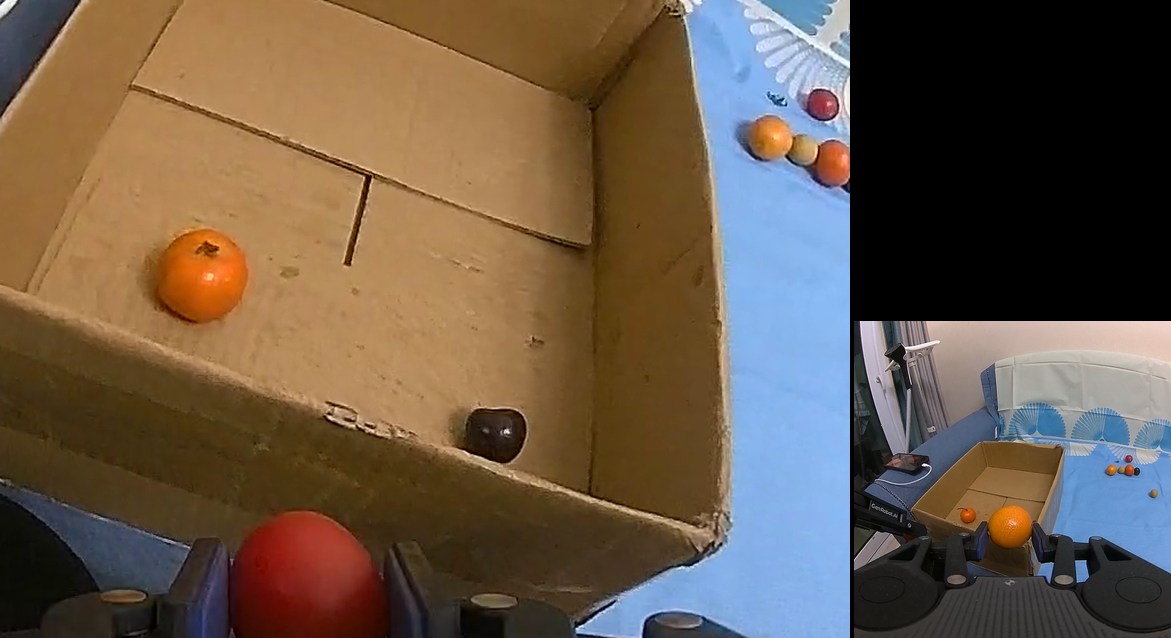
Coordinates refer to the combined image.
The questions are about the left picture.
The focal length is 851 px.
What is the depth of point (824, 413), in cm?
48.8
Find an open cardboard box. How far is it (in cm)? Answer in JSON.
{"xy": [658, 230], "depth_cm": 39.3}
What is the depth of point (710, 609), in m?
0.402
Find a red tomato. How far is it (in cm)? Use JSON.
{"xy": [309, 598], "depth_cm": 12.7}
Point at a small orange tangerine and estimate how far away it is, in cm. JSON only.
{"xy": [203, 273], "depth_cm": 35.4}
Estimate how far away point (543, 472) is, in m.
0.378
